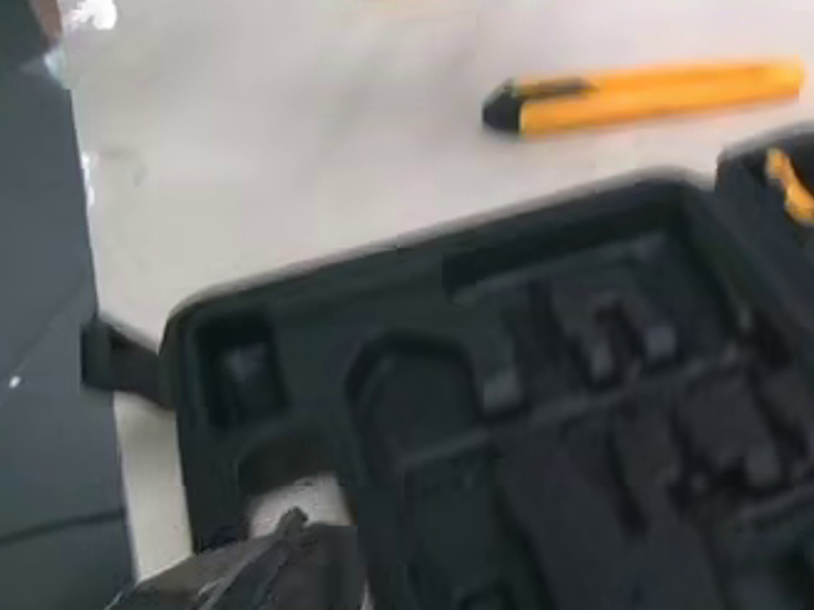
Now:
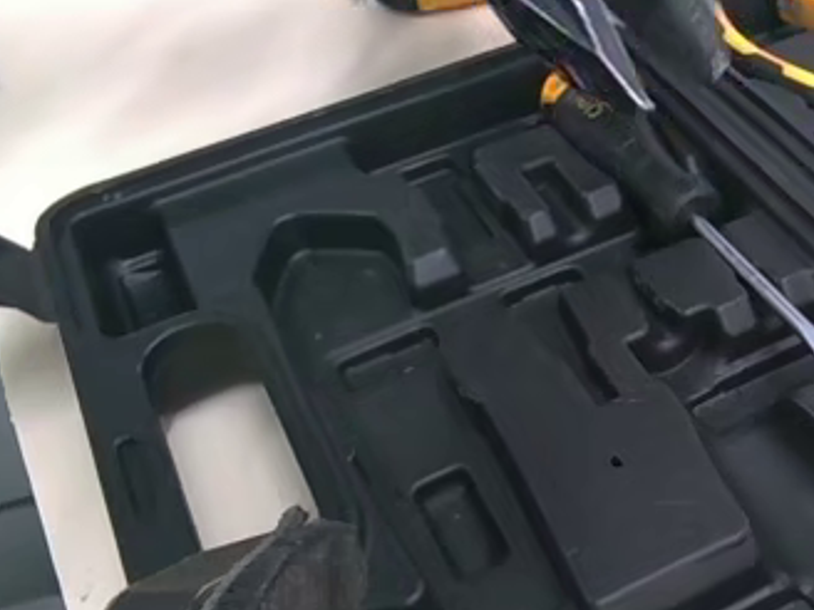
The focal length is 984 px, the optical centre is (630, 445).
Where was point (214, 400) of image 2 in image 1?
[296, 486]
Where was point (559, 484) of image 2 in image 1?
[585, 608]
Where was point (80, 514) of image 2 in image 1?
hidden
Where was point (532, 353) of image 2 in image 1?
[577, 481]
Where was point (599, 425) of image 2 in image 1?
[627, 555]
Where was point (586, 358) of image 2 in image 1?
[625, 490]
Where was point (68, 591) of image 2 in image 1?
out of view
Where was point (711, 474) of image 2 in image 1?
out of view
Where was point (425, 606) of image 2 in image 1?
out of view
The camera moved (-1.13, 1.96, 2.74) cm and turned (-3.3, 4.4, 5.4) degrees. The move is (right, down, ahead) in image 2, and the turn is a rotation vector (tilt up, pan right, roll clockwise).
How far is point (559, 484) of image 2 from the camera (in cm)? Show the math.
In image 1: (585, 608)
Lens distortion: small
With the camera's turn undone = (585, 608) rotated by (3.3, -4.4, -5.4) degrees = (523, 558)
Shift in y = 558 − 484 = 74 px
Pixels from centre = 558 − 445 = 113 px
Depth = (focal length × move down − pixels from centre × move ahead) / shift = (984 × 1.96 − 113 × 2.74) / 74 = (1928.64 − 309.62) / 74 = 1619.02 / 74 = 21.9 cm
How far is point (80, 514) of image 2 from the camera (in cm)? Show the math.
In image 1: hidden, so can't triangulate
Depth ≈ 24.5 cm
